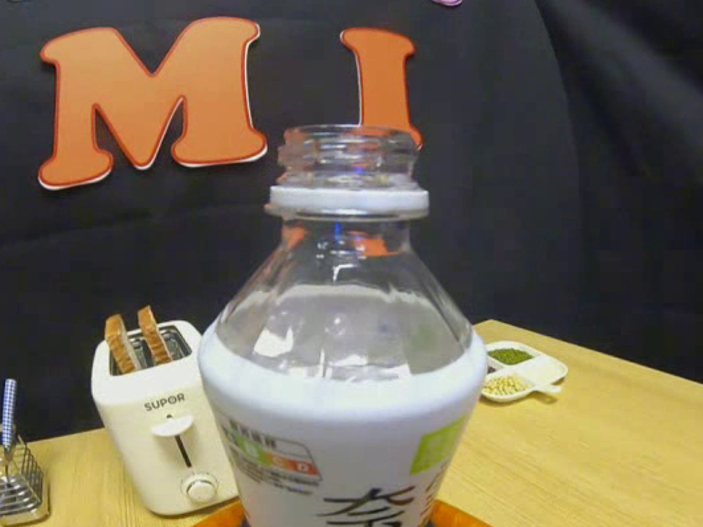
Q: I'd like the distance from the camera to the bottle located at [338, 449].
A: 68 millimeters
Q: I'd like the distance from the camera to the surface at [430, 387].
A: 72 millimeters
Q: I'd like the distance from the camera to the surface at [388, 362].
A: 73 millimeters
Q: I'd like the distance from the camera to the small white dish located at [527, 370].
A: 540 millimeters
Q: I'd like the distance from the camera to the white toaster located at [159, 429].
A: 276 millimeters
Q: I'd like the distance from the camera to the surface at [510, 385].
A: 500 millimeters
